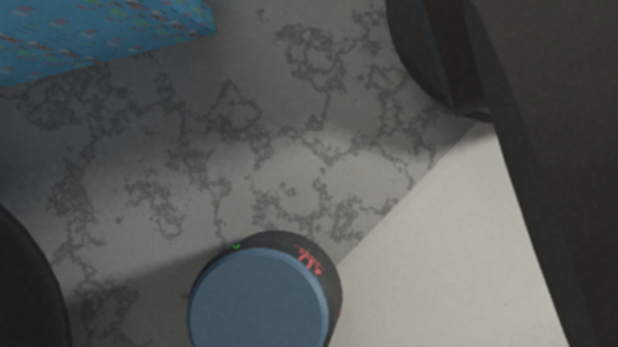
the jar at (x=264, y=310) ↔ the surface at (x=90, y=322) distance (millimetres)	144
the jar at (x=264, y=310) camera distance (millimetres)	624
camera range to the surface at (x=291, y=21) (millimetres)	723
the surface at (x=37, y=81) / the surface at (x=291, y=21) distance (millimetres)	132
